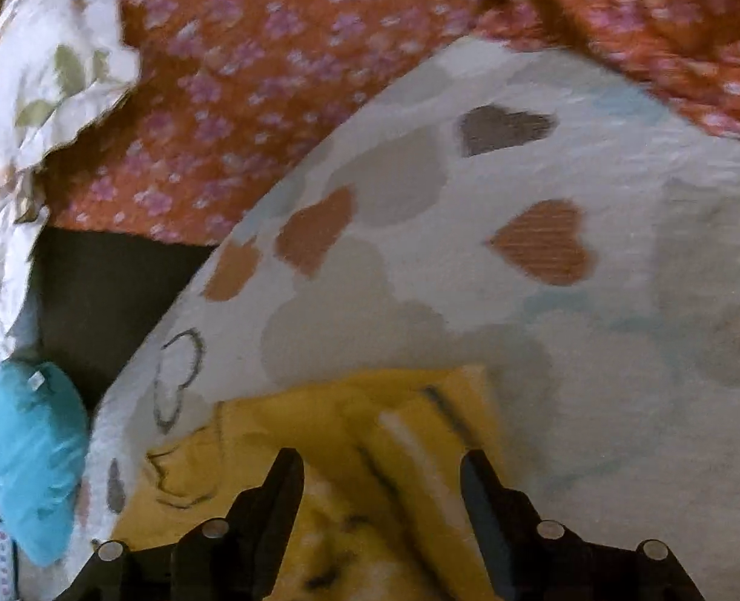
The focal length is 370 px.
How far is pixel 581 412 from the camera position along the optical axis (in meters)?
0.140

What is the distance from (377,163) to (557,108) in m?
0.157

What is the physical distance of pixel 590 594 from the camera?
0.044 meters

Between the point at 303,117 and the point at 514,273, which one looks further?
the point at 303,117

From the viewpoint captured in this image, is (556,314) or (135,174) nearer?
(556,314)

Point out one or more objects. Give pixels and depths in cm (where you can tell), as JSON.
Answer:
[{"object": "white leaf-print pillow", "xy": [18, 100]}, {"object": "orange-red floral cloth", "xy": [279, 64], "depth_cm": 33.3}]

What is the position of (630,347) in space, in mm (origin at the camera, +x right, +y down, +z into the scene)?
(119, 17, 139)

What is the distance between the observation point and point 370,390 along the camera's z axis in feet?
0.616

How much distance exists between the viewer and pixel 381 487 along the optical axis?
0.494ft

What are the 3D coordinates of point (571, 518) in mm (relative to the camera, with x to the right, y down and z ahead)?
(84, 87, 118)

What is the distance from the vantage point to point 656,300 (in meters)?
0.140

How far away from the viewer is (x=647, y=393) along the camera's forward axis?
125 mm

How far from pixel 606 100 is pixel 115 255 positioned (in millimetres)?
555

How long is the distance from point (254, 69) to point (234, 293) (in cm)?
24.2

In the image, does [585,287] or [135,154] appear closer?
[585,287]

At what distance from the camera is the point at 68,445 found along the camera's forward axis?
16.23 inches

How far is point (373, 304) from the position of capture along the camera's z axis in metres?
0.237

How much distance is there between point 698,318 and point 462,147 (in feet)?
0.659
